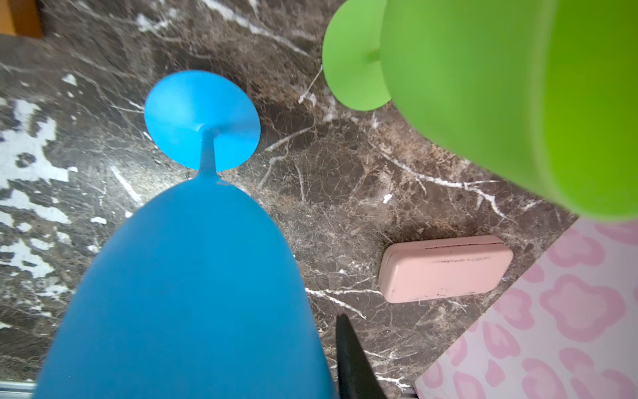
<question>Would the fingertips move past the pink case @ [446, 268] with the gripper advancing 7cm? True or false?</question>
<answer>false</answer>
<question>Answer up or down. In the frame, which way is the pink case @ [446, 268] from the disc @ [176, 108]?</question>
<answer>down</answer>
<question>To bring the disc to the pink case @ [446, 268], is the motion to the right or to the left in the image?</question>
<answer>right</answer>
<question>Would carrying the disc to the pink case @ [446, 268] move it farther from the camera or closer to the camera?</question>
<answer>farther</answer>
